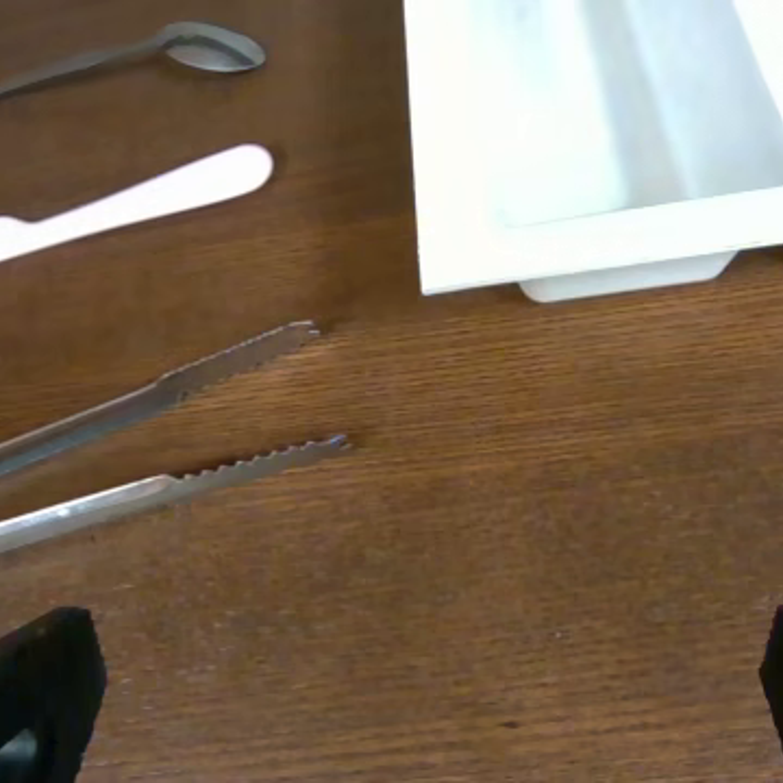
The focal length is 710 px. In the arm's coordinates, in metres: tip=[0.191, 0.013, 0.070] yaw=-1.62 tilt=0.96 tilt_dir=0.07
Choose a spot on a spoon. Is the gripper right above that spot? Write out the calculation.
Spoon: pixel (214, 51)
Where the gripper would land: (489, 696)
Error right in the picture ≈ -0.107 m
Error up in the picture ≈ 0.244 m
Picture right, in the arm's axes = (cos(yaw), sin(yaw)) = (cos(-1.62), sin(-1.62)) = (-0.049, -0.999)
Picture up, in the arm's axes = (-sin(yaw), cos(yaw)) = (0.999, -0.049)
Move = error right × picture right + error up × picture up = -0.107 × (-0.049, -0.999) + 0.244 × (0.999, -0.049) = (0.249, 0.095) m
New position = tip + move = (0.191, 0.013) + (0.249, 0.095) = (0.440, 0.108) m
Length of the move = √(0.249² + 0.095²) = 0.267 m
Lined up (within 0.02 m)? 0.267 ≥ 0.02, so no
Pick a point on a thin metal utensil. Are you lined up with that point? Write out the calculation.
Thin metal utensil: pixel (162, 490)
Where the gripper would land: (489, 696)
Error right in the picture ≈ -0.093 m
Error up in the picture ≈ 0.056 m
Picture right, in the arm's axes = (cos(yaw), sin(yaw)) = (cos(-1.62), sin(-1.62)) = (-0.049, -0.999)
Picture up, in the arm's axes = (-sin(yaw), cos(yaw)) = (0.999, -0.049)
Move = error right × picture right + error up × picture up = -0.093 × (-0.049, -0.999) + 0.056 × (0.999, -0.049) = (0.061, 0.090) m
New position = tip + move = (0.191, 0.013) + (0.061, 0.090) = (0.252, 0.103) m
Length of the move = √(0.061² + 0.090²) = 0.109 m
Lined up (within 0.02 m)? 0.109 ≥ 0.02, so no
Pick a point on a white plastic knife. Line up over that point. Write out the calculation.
White plastic knife: pixel (220, 177)
Where the gripper would land: (489, 696)
Error right in the picture ≈ -0.094 m
Error up in the picture ≈ 0.174 m
Picture right, in the arm's axes = (cos(yaw), sin(yaw)) = (cos(-1.62), sin(-1.62)) = (-0.049, -0.999)
Picture up, in the arm's axes = (-sin(yaw), cos(yaw)) = (0.999, -0.049)
Move = error right × picture right + error up × picture up = -0.094 × (-0.049, -0.999) + 0.174 × (0.999, -0.049) = (0.178, 0.085) m
New position = tip + move = (0.191, 0.013) + (0.178, 0.085) = (0.369, 0.098) m
Length of the move = √(0.178² + 0.085²) = 0.197 m
Lined up already (within 0.02 m)? 0.197 ≥ 0.02, so no
